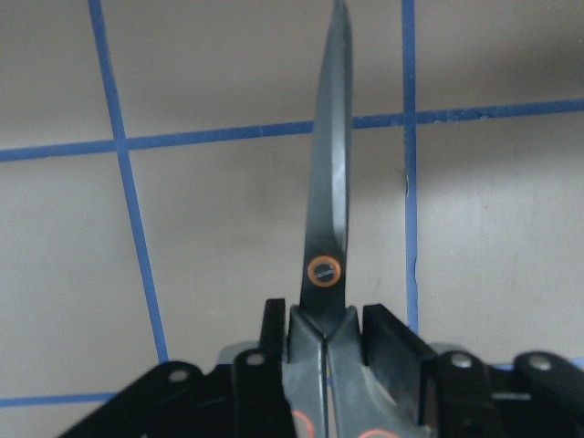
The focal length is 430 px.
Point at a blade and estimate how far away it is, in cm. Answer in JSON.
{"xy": [327, 218], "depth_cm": 13.5}
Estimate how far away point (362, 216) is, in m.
0.34
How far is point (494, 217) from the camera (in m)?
0.35
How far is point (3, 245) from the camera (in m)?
0.34
